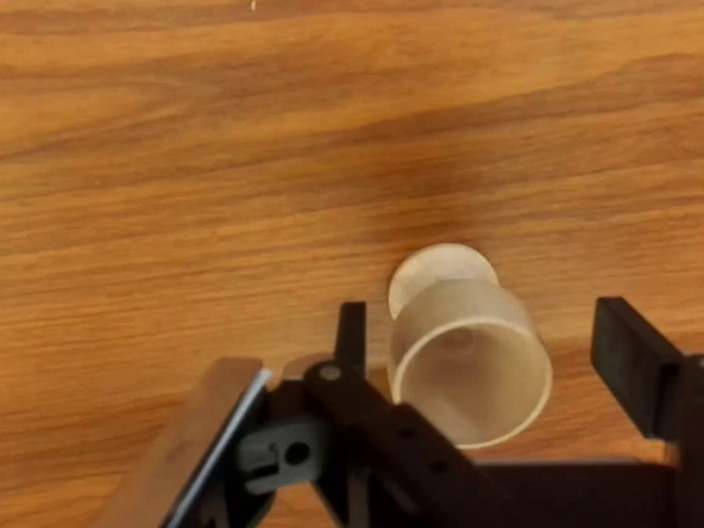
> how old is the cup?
Can't tell from a photo.
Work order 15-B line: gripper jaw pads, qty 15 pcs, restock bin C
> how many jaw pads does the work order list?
The work order lists 15 pcs of gripper jaw pads.
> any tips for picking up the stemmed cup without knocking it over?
Center the jaws around the bowl and close slowly with light force so it doesn't tip.
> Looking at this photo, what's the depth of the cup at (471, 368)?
17.8 centimeters.
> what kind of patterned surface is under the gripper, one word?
Woodgrain
